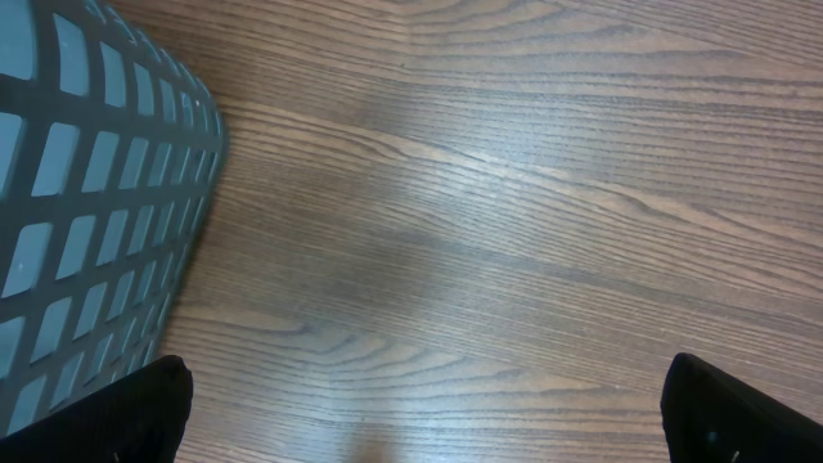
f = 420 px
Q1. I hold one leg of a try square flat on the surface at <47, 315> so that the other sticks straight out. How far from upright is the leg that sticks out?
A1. 87°.

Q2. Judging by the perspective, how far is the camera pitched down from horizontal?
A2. 83°.

